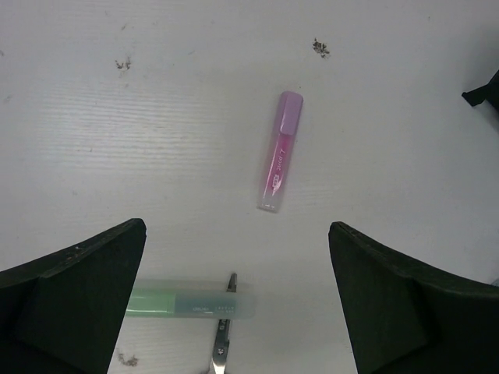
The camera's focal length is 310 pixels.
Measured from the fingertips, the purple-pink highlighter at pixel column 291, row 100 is 0.184 m away.
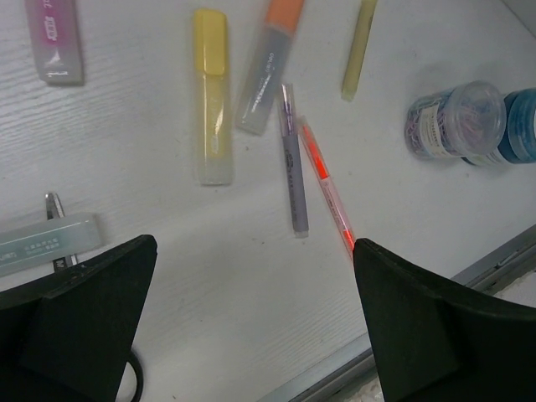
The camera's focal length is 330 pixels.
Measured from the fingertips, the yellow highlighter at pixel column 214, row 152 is 0.095 m away.
